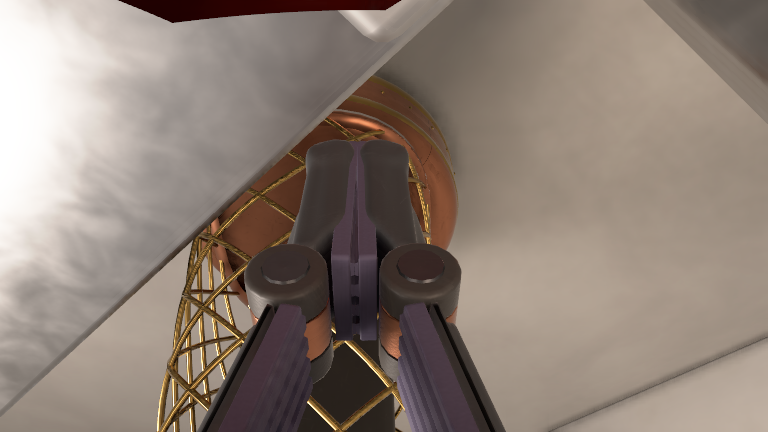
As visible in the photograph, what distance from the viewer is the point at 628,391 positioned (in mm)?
1904

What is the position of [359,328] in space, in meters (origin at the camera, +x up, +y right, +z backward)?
(-0.023, -0.005, -0.118)

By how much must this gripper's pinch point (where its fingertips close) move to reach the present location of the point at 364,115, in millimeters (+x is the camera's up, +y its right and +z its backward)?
(170, -27, -822)

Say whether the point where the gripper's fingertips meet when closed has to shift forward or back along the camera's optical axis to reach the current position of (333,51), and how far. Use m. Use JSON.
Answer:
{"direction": "forward", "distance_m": 0.220}

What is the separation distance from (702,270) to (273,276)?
5.497ft

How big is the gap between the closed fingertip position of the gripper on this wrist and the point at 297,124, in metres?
0.267

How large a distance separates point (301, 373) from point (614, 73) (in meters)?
1.183

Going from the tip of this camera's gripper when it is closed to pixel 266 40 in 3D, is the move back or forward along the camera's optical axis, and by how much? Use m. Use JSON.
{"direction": "forward", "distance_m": 0.214}

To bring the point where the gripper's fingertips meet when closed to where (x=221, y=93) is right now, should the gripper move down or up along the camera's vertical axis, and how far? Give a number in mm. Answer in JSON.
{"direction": "up", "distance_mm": 80}

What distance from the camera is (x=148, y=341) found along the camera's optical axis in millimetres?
1678

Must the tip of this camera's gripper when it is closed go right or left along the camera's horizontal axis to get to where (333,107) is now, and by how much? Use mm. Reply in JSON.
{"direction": "left", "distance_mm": 28}

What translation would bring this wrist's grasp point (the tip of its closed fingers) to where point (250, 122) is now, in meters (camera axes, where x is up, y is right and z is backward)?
(0.063, -0.086, -0.252)

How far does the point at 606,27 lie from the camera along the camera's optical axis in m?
1.072

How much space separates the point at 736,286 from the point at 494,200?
782mm

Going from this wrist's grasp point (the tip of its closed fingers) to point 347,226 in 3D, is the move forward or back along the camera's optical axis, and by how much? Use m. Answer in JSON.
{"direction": "back", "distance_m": 0.024}

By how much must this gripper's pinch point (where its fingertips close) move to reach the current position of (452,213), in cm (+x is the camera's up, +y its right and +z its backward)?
(0.4, 14.4, -99.7)

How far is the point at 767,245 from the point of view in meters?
1.462

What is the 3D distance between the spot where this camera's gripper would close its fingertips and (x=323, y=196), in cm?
1.8

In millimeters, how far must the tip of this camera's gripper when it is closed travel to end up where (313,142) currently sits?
874

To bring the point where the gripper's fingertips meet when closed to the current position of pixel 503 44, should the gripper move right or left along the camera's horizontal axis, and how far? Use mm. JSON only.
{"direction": "right", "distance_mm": 238}
